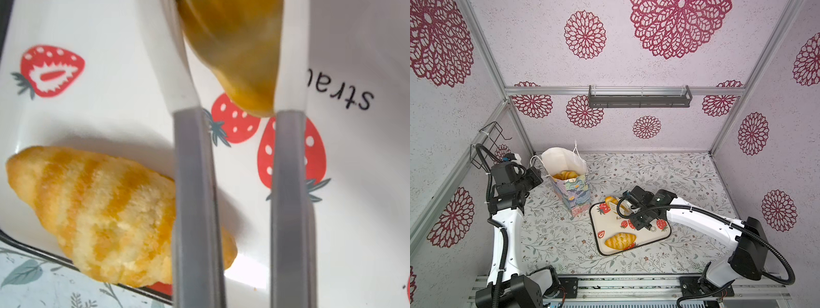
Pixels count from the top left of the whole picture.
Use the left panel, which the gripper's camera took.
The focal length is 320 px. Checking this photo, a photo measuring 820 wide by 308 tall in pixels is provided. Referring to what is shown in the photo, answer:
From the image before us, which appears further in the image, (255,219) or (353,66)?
(255,219)

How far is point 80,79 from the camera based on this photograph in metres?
0.22

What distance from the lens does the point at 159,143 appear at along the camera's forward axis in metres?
0.22

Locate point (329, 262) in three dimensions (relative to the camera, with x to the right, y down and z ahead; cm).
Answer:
(8.7, 7.1, 20.9)

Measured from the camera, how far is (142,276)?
185mm

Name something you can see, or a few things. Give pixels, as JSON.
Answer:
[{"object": "striped golden croissant", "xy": [228, 10]}]

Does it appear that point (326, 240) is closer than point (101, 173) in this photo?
No

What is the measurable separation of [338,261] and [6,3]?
25.8 centimetres

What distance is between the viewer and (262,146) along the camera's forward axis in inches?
8.15

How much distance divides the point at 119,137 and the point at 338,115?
14.5 centimetres

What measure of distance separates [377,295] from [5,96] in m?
0.28

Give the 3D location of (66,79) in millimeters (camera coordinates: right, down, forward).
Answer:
(-86, -44, 220)

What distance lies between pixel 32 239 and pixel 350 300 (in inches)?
8.56

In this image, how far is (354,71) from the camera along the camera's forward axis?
19.1 centimetres

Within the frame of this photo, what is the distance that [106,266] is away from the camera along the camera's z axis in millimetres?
181

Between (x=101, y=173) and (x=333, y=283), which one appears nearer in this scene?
(x=101, y=173)

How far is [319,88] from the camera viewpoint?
19.6cm

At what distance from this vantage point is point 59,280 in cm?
24.4
